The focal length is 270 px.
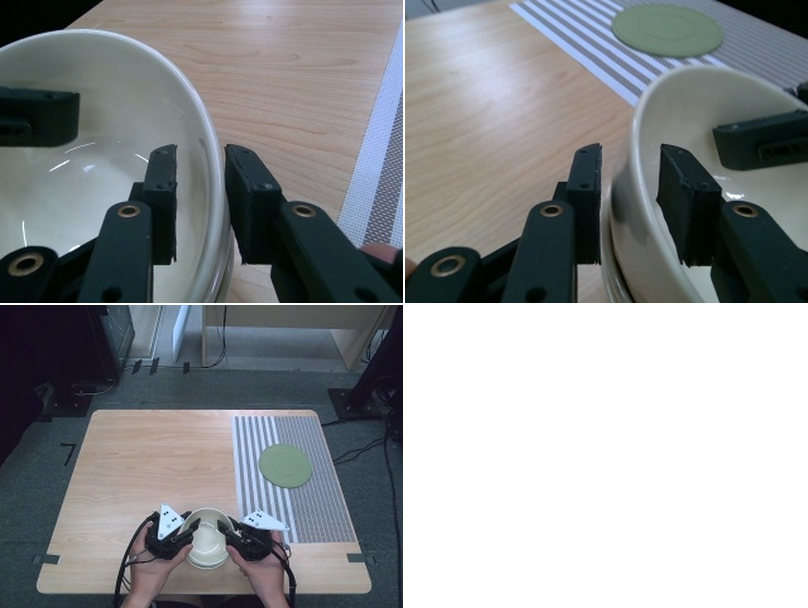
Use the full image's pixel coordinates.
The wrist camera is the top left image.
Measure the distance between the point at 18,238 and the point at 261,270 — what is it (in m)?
0.146

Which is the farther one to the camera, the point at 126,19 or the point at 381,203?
the point at 126,19

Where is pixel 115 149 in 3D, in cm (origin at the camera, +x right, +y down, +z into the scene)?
(-5.4, -0.1, 16.7)

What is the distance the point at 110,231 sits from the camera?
59 mm

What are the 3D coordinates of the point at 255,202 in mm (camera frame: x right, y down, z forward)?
(14, 13, 74)

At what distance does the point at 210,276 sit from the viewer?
73mm

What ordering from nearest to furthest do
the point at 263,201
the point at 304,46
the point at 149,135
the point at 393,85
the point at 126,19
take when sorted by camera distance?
the point at 263,201 → the point at 149,135 → the point at 393,85 → the point at 304,46 → the point at 126,19

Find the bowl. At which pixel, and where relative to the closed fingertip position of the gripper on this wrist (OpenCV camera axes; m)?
(37, 208), offset (-0.102, 0.030, 0.050)

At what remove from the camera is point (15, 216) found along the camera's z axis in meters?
0.158

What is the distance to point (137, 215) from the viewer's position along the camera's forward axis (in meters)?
0.065

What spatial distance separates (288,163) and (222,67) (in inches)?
5.58

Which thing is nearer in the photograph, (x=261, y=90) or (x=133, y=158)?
(x=133, y=158)

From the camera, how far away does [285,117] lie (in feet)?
0.759

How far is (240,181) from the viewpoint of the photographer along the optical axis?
0.080m

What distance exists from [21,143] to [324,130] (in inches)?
7.89

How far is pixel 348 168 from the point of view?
191 millimetres

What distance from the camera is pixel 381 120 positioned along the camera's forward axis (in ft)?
0.692

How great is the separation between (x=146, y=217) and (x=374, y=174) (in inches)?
6.78
